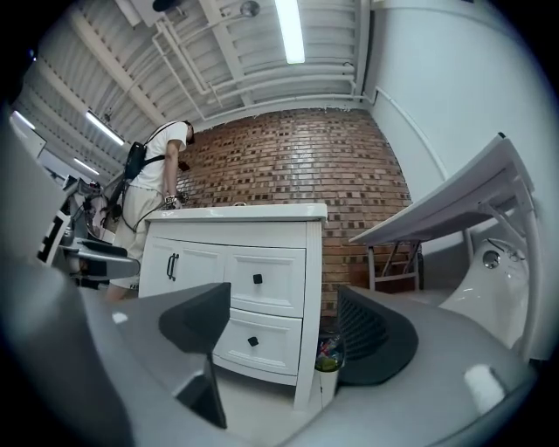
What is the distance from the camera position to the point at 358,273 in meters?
0.722

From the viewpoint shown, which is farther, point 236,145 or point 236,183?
point 236,145

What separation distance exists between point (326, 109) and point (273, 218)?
1.629 m

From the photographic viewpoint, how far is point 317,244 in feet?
1.319

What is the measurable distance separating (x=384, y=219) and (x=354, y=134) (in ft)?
2.860

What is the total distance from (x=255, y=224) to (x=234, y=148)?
124.5 cm

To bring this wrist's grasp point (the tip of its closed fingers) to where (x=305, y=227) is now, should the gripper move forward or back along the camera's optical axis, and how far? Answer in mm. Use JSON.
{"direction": "forward", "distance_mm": 321}

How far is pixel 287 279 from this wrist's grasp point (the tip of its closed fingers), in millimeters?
312

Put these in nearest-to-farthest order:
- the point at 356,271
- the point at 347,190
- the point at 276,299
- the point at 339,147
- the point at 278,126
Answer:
the point at 276,299 < the point at 356,271 < the point at 347,190 < the point at 339,147 < the point at 278,126

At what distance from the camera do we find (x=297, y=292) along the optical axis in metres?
0.371

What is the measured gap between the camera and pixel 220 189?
3.817 ft

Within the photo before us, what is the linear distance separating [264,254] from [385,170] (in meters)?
1.143

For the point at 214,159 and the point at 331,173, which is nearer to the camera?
the point at 331,173

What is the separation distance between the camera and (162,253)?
52.1 cm

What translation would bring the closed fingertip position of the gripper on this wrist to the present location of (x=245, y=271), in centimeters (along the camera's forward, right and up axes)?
(31.6, -11.1, -11.8)

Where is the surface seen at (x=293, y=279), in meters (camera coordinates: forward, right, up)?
(0.385, 0.037, -0.180)

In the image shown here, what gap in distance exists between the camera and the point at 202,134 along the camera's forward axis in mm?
1633

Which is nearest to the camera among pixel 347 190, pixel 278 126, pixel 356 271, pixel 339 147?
pixel 356 271

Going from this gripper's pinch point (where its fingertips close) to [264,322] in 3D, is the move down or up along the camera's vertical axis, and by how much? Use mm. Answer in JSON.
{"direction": "down", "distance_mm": 261}

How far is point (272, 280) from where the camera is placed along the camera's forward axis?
39.8 centimetres

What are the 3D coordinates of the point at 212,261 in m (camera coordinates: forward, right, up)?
(0.456, -0.258, -0.151)

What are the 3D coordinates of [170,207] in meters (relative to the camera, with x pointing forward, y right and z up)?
(0.697, -0.703, 0.091)

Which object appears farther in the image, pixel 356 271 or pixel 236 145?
pixel 236 145

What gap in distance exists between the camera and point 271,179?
106.7 centimetres

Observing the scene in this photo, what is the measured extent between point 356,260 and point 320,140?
1072 mm

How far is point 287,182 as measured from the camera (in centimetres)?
102.6

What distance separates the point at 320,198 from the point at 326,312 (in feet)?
2.485
